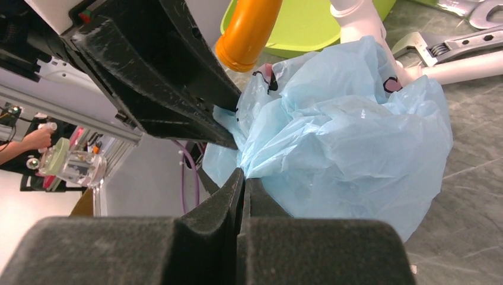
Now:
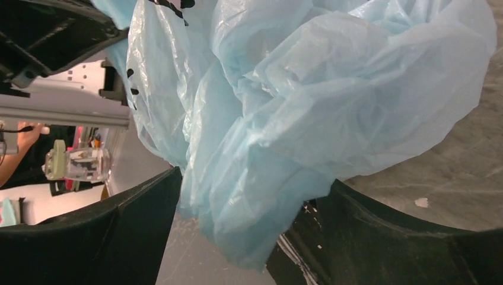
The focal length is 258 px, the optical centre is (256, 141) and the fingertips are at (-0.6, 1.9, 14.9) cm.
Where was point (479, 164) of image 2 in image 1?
[459, 246]
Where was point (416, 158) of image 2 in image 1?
[415, 232]
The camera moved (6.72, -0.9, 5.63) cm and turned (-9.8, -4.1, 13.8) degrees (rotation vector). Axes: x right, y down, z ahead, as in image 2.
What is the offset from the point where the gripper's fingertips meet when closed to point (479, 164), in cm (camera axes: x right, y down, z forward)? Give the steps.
Same point in image 1: (459, 246)
Lens distortion: small
With the camera's turn undone = (459, 246) rotated by (9.8, 4.1, -13.8) degrees = (497, 149)
Shift in x = 497 - 479 = 18 px
Pixels from centre = 497 - 256 = 241 px
Depth = (focal length * move right - pixels from centre * move ahead) / shift = (258 * 6.72 - 241 * 5.63) / 18 = (1733.76 - 1356.83) / 18 = 376.93 / 18 = 20.9 cm
Right of the camera ~ 18.4 cm
Down from the camera ~ 1.8 cm
Offset = (right, down, depth) - fingertips = (18.4, 1.8, 20.9) - (-0.6, 1.9, 14.9) = (19.0, -0.1, 6.0) cm
Between the fingers? no
